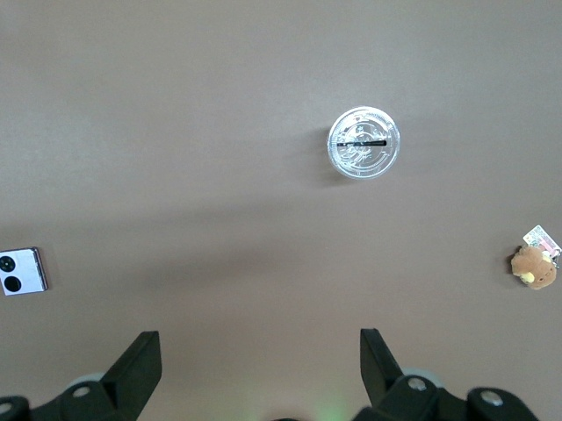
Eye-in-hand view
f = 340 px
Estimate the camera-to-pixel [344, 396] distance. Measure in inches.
27.1 inches.
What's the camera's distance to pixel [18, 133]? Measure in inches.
23.7 inches.
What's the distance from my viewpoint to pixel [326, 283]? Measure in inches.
25.3 inches.
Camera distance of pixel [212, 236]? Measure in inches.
24.8 inches.
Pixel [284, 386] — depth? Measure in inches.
27.0 inches.
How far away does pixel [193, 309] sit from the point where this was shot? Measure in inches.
25.9 inches.
